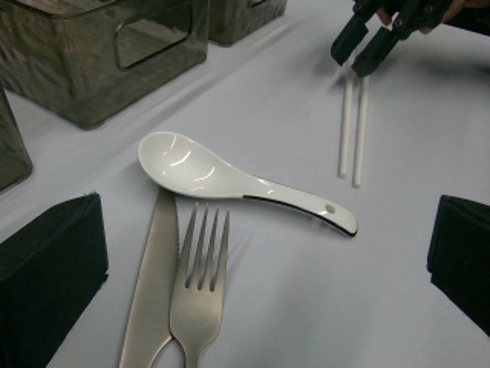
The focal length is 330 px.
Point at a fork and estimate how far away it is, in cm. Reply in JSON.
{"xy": [198, 295], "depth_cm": 15.8}
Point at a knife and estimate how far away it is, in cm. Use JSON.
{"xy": [147, 336], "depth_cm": 14.1}
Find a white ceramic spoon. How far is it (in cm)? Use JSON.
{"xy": [189, 170], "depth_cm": 20.5}
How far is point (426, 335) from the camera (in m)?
0.158
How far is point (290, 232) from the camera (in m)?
0.191
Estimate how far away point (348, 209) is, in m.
0.210
